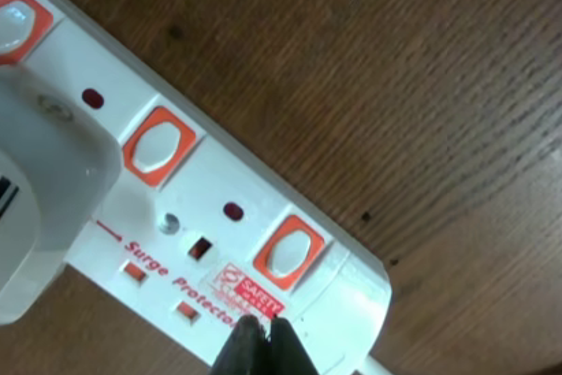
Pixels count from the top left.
please estimate depth for the orange-rimmed switch located at (286, 257)
Reply in plain English.
Answer: About 15 cm from the camera.
longest dimension the orange-rimmed switch located at (286, 257)
Reply in plain English.
Answer: I'd guess 2 cm.
How about the orange-rimmed switch located at (286, 257), does it exceed 4 cm across? Answer yes or no.
Answer: No
